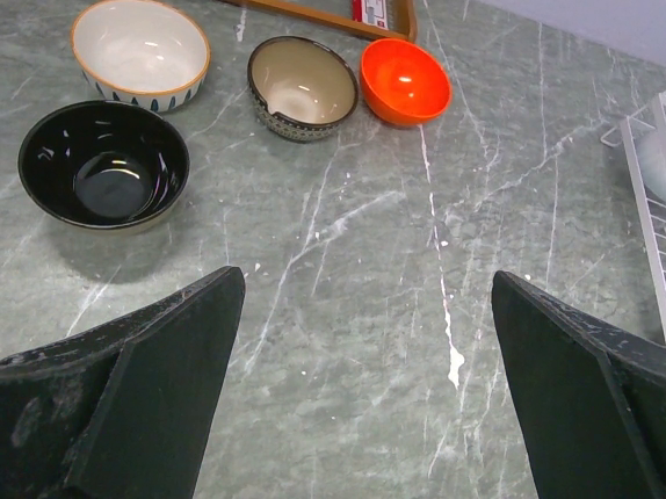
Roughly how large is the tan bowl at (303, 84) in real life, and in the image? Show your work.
True size ~ 11.3 cm
Edge pixels: (287, 36), (320, 139)
Size in pixels = sqrt((320 - 287)**2 + (139 - 36)**2) = 108 px
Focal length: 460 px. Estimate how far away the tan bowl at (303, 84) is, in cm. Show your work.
Depth = focal length * true size / size in pixels = 460 * 11.3 / 108 = 48.1 cm
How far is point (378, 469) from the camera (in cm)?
37.4
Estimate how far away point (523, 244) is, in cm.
54.5
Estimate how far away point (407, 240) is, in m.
0.483
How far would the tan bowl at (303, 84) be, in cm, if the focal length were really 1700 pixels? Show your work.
Depth = focal length * true size / size in pixels = 1700 * 11.3 / 108 = 177.9 cm
